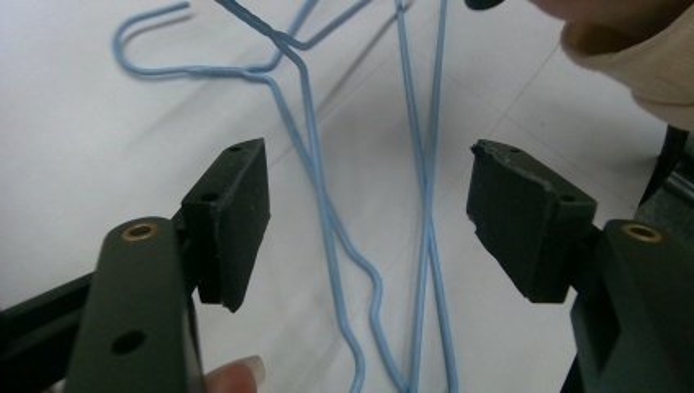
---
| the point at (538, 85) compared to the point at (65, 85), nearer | The point at (65, 85). |
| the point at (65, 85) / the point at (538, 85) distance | 12.7in. |
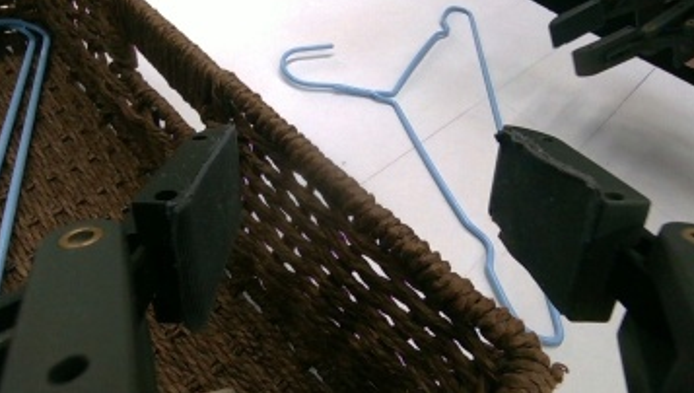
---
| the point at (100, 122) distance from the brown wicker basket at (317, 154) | 8.1in. |
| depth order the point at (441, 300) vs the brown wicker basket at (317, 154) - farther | The brown wicker basket at (317, 154). |
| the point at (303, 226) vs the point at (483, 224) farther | The point at (483, 224). |
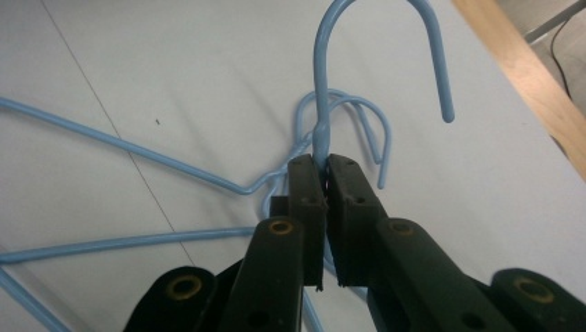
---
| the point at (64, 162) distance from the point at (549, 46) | 76.8in. |
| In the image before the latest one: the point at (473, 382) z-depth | 4.8in. |
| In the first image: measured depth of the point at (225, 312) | 7.0in. |
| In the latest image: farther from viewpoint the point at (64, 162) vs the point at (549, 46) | The point at (549, 46). |
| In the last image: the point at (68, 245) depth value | 5.5in. |
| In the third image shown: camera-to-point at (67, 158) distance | 6.0in. |
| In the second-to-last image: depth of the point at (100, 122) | 10.8in. |
